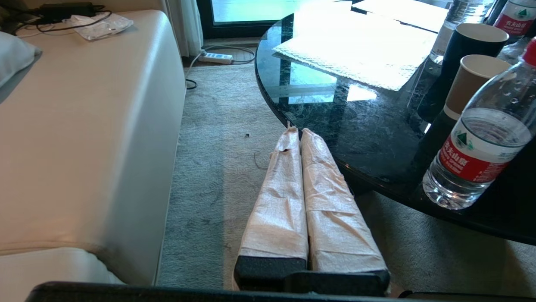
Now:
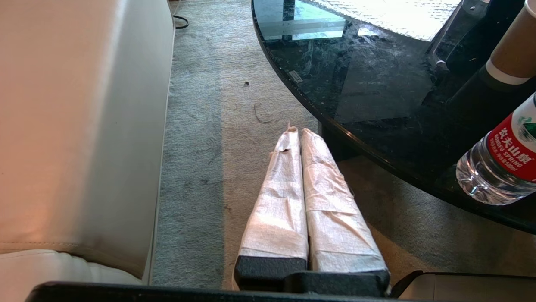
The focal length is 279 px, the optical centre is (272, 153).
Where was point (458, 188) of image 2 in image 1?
[426, 198]
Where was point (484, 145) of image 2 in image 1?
[438, 158]
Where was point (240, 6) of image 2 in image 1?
[243, 72]
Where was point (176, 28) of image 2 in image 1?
[187, 89]
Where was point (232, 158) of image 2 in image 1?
[233, 201]
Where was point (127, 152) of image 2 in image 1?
[145, 180]
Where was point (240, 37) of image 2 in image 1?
[242, 96]
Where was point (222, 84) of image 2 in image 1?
[225, 136]
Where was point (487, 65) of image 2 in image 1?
[444, 108]
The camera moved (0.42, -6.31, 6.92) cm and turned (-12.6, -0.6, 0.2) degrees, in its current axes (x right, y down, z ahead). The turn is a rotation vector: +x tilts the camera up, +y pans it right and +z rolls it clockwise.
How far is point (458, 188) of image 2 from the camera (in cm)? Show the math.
Match in image 1: (426, 198)
Lens distortion: small
With the camera's turn undone = (426, 198) rotated by (12.6, 0.6, -0.2) degrees = (428, 136)
Shift in y = 136 - 188 = -52 px
Pixels from centre = 136 - 153 = -17 px
Depth = (focal length * move down - pixels from centre * move ahead) / shift = (279 * (-6.31) - (-17) * 6.92) / (-52) = (-1760.49 - (-117.64)) / (-52) = -1642.85 / (-52) = 31.6 cm
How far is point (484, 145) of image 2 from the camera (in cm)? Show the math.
Match in image 1: (438, 158)
Lens distortion: small
With the camera's turn undone = (438, 158) rotated by (12.6, 0.6, -0.2) degrees = (445, 95)
Shift in y = 95 - 145 = -50 px
Pixels from centre = 95 - 153 = -58 px
Depth = (focal length * move down - pixels from centre * move ahead) / shift = (279 * (-6.31) - (-58) * 6.92) / (-50) = (-1760.49 - (-401.36)) / (-50) = -1359.13 / (-50) = 27.2 cm
